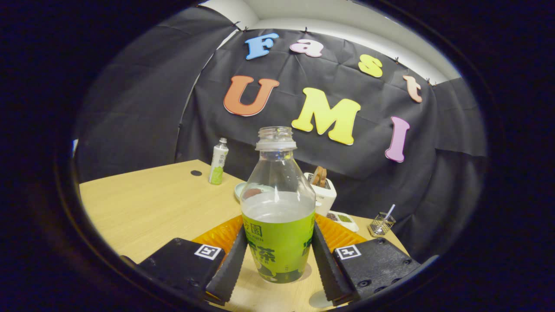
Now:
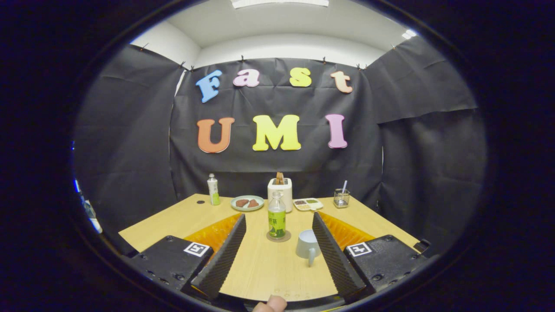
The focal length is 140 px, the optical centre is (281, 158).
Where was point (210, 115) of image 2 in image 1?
[251, 73]
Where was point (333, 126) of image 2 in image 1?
[397, 132]
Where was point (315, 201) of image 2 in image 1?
[348, 220]
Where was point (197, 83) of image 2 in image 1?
[247, 41]
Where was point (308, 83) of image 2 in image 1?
[378, 74]
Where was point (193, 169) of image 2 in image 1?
[206, 129]
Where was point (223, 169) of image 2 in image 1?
[244, 139]
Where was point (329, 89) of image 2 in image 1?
[400, 90]
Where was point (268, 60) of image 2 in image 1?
[335, 39]
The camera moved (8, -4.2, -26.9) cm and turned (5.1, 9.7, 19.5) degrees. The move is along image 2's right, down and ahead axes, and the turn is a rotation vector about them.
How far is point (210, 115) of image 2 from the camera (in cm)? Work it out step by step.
In image 1: (251, 73)
Lens distortion: too large to triangulate
Depth ≈ 96.8 cm
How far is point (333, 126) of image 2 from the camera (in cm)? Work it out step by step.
In image 1: (397, 132)
Lens distortion: too large to triangulate
Depth ≈ 100.1 cm
